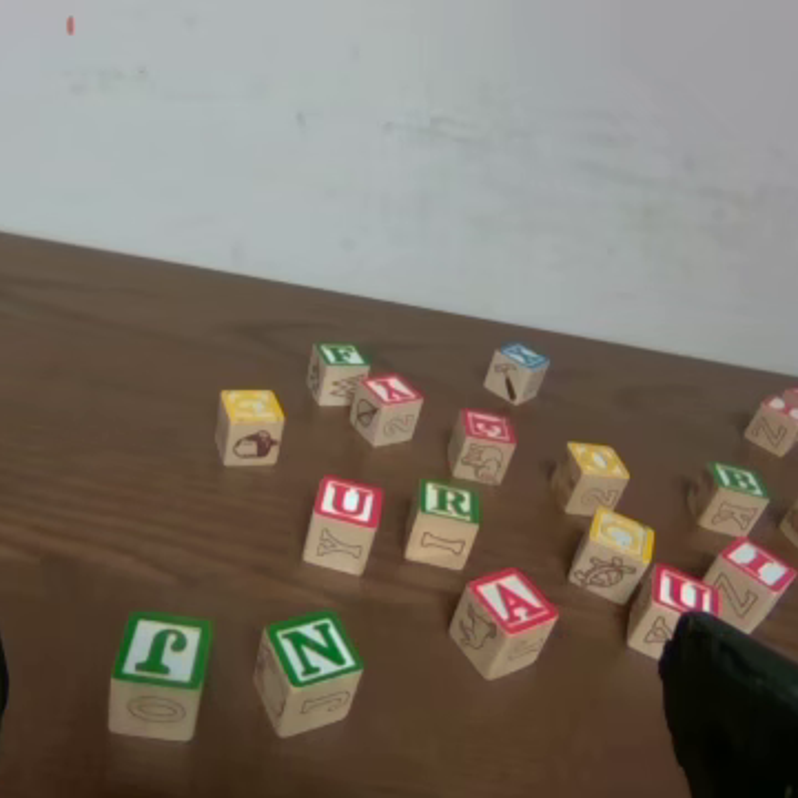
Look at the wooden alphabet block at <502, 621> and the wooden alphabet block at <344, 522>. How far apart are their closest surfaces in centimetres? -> 5
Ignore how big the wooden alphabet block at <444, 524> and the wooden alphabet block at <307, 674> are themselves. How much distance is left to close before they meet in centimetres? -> 8
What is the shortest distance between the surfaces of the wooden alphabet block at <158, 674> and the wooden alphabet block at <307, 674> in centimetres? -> 2
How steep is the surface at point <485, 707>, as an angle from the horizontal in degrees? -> 0
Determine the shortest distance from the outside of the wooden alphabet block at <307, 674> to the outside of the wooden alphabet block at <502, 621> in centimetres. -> 6
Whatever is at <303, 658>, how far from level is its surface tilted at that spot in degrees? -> 1
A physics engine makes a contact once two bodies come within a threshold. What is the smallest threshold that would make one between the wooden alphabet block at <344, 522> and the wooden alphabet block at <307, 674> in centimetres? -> 6
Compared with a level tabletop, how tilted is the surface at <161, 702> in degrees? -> 89
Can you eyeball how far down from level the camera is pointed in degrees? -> 30
